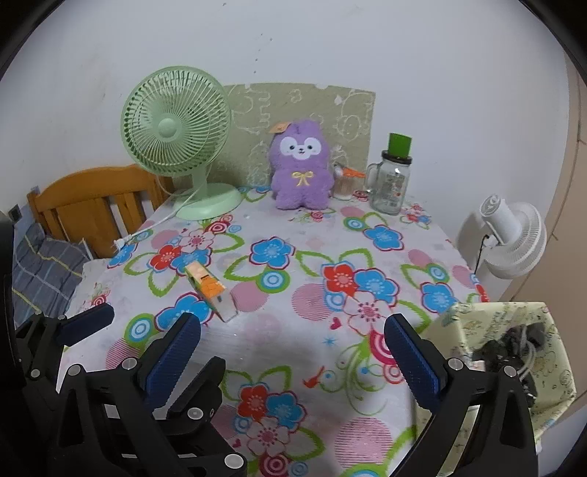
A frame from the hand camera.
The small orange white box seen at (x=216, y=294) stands 0.054m high.
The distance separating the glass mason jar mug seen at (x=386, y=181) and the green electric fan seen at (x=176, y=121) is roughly 0.437m.
